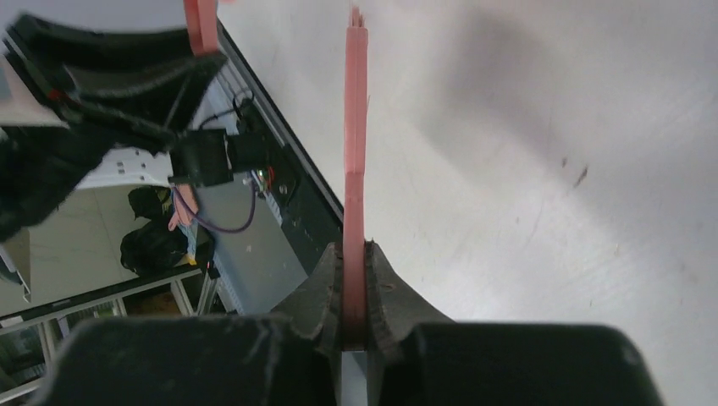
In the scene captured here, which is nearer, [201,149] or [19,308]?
[201,149]

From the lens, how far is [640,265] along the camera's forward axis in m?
0.244

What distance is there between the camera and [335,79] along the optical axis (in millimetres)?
439

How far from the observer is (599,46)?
0.237 meters

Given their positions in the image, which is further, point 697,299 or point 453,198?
point 453,198

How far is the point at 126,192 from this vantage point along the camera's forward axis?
2.772 meters

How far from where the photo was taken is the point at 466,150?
325 millimetres

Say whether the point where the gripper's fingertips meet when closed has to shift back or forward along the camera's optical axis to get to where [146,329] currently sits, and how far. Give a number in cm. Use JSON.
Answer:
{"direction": "back", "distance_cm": 11.5}

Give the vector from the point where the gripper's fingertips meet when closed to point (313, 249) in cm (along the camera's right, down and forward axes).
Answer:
(-6.8, 4.8, 40.3)

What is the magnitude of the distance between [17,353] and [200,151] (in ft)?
10.000

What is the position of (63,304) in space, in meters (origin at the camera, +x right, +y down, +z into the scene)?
(-1.844, 0.612, 2.257)

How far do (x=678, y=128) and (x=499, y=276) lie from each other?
0.168 m

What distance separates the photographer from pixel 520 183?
0.969ft

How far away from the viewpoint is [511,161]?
29.6 cm

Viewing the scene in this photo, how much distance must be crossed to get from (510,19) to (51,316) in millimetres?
2942

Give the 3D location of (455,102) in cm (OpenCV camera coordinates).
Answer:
(8.5, -9.2, 32.5)

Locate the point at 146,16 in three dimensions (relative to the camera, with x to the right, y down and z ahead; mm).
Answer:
(-370, -330, 629)

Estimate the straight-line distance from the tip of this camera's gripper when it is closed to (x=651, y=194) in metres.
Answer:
0.207

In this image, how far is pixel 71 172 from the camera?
0.276m

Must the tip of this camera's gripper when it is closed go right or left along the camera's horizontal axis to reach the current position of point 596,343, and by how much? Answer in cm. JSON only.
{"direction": "right", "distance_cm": 2.3}

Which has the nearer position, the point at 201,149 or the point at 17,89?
the point at 17,89

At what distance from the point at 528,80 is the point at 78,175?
35.4cm

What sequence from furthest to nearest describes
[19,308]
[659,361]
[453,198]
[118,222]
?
[118,222] > [19,308] > [453,198] > [659,361]

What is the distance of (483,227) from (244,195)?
0.510 metres

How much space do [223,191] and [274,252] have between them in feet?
0.736

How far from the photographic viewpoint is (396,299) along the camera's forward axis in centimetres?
8.8

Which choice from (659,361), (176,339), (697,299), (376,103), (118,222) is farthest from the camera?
(118,222)
